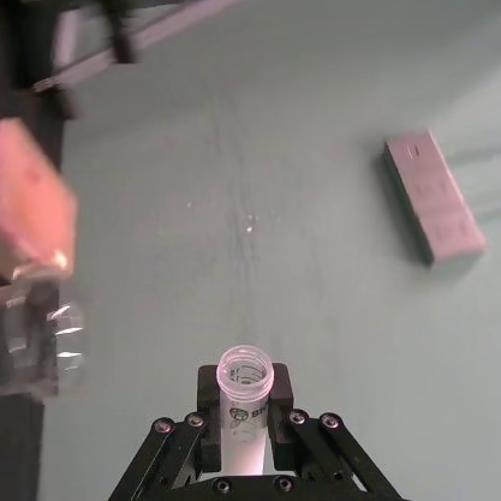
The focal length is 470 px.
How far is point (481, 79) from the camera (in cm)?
93.5
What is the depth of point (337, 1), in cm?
110.8
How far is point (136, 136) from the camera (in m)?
1.009
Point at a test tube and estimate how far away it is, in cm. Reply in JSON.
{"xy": [245, 371], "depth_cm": 15.0}
